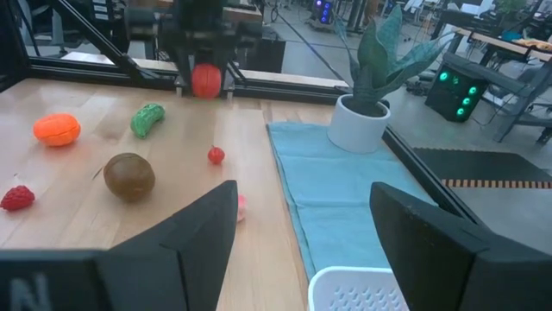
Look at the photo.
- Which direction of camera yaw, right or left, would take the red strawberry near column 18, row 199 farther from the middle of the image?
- Right.
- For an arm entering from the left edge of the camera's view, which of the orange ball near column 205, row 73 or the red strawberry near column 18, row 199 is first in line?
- The red strawberry.
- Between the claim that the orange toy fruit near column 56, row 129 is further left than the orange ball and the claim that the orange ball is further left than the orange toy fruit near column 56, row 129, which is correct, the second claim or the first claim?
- The first claim.
